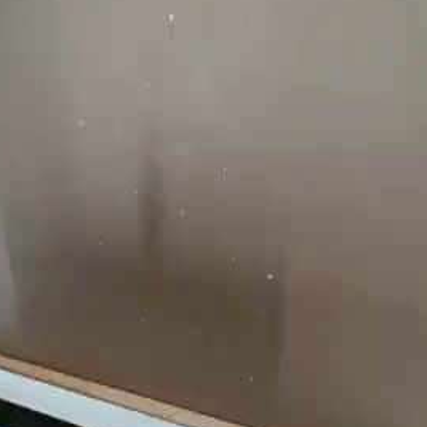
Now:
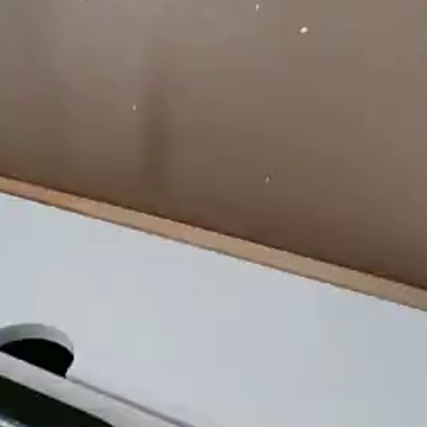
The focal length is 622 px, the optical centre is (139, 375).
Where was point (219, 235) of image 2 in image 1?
[213, 419]
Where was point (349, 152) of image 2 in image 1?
[310, 361]
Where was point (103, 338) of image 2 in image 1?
out of view
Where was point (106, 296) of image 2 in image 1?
out of view
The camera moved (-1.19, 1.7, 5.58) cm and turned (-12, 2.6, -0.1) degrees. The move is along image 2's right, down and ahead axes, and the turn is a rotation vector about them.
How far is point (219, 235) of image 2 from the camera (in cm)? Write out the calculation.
In image 1: (213, 419)
Lens distortion: small
With the camera's turn undone = (213, 419) rotated by (12, -2.6, 0.1) degrees = (185, 288)
Parallax in y = 288 - 235 = 53 px
Pixels from centre = 288 - 375 = -87 px
Depth = (focal length * move down - pixels from centre * move ahead) / parallax = (622 * 1.7 - (-87) * 5.58) / 53 = (1057.4 - (-485.46)) / 53 = 1542.86 / 53 = 29.1 cm
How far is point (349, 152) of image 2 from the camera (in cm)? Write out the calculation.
In image 1: (310, 361)
Lens distortion: small
With the camera's turn undone = (310, 361) rotated by (12, -2.6, 0.1) degrees = (284, 229)
Parallax in y = 229 - 152 = 77 px
Pixels from centre = 229 - 375 = -146 px
Depth = (focal length * move down - pixels from centre * move ahead) / parallax = (622 * 1.7 - (-146) * 5.58) / 77 = (1057.4 - (-814.68)) / 77 = 1872.08 / 77 = 24.3 cm
